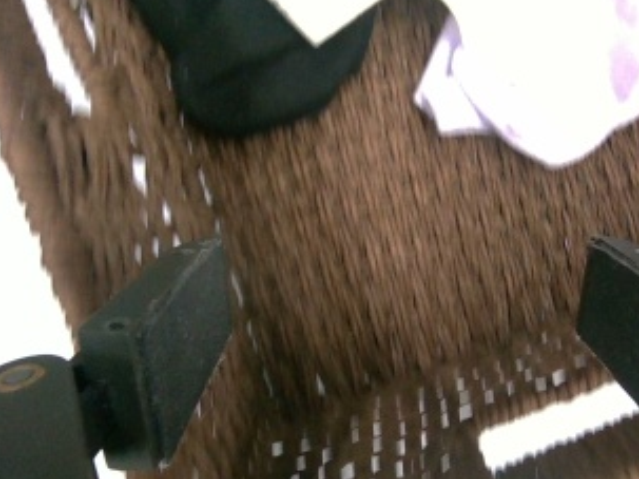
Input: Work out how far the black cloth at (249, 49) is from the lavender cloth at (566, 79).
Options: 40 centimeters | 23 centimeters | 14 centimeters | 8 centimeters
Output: 14 centimeters
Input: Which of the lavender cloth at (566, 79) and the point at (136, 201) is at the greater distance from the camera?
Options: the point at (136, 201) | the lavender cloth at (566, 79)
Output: the lavender cloth at (566, 79)
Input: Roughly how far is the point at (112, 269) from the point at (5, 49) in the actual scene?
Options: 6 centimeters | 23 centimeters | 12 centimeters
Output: 6 centimeters
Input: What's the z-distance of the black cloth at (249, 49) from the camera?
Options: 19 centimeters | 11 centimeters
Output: 19 centimeters
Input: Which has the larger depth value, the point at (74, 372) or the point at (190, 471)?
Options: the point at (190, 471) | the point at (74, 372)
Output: the point at (190, 471)
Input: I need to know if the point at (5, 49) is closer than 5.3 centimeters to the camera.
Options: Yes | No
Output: No
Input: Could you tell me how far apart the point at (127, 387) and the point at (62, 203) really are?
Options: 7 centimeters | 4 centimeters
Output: 7 centimeters
